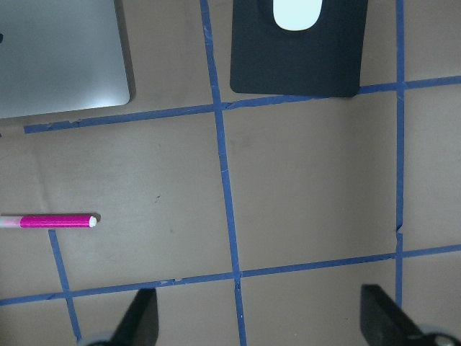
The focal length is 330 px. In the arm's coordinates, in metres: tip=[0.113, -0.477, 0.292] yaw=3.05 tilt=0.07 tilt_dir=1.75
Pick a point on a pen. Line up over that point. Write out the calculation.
Pen: pixel (50, 221)
Where the gripper would land: (237, 180)
Error right in the picture ≈ -0.252 m
Error up in the picture ≈ -0.048 m
Picture right, in the arm's axes = (cos(yaw), sin(yaw)) = (cos(3.05), sin(3.05)) = (-0.996, 0.091)
Picture up, in the arm's axes = (-sin(yaw), cos(yaw)) = (-0.091, -0.996)
Move = error right × picture right + error up × picture up = -0.252 × (-0.996, 0.091) + (-0.048) × (-0.091, -0.996) = (0.255, 0.025) m
Goal = tip + move = (0.113, -0.477) + (0.255, 0.025) = (0.368, -0.452) m
Distance to move = √(0.255² + 0.025²) = 0.256 m
Already lined up (within 0.02 m)? 0.256 ≥ 0.02, so no
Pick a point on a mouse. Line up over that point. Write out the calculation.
Mouse: pixel (297, 12)
Where the gripper would land: (237, 180)
Error right in the picture ≈ 0.076 m
Error up in the picture ≈ 0.208 m
Picture right, in the arm's axes = (cos(yaw), sin(yaw)) = (cos(3.05), sin(3.05)) = (-0.996, 0.091)
Picture up, in the arm's axes = (-sin(yaw), cos(yaw)) = (-0.091, -0.996)
Move = error right × picture right + error up × picture up = 0.076 × (-0.996, 0.091) + 0.208 × (-0.091, -0.996) = (-0.095, -0.200) m
Goal = tip + move = (0.113, -0.477) + (-0.095, -0.200) = (0.018, -0.677) m
Distance to move = √((-0.095)² + (-0.200)²) = 0.221 m
Already lined up (within 0.02 m)? 0.221 ≥ 0.02, so no
